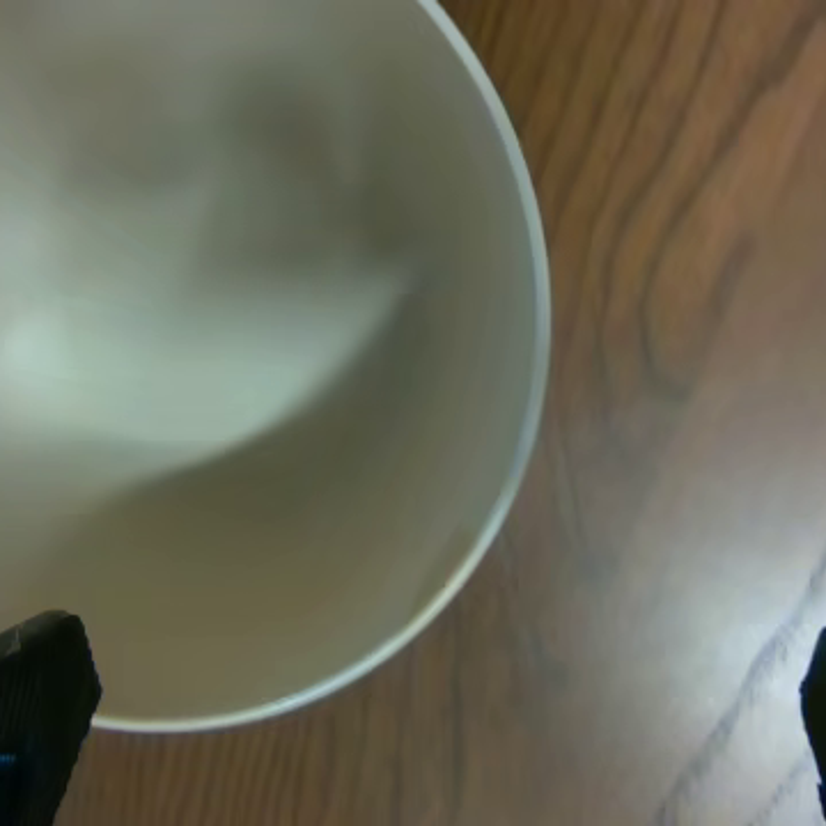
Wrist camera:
Q: What is the depth gap between the gripper fingertips and the white cup located at <131, 274>, along the approach direction only in centimetres? Round it.
A: 13 cm
Q: In which direction and by how much should the end effector translate sideways to align with the white cup located at <131, 274> in centimetres? Round it.
A: Left by 9 cm
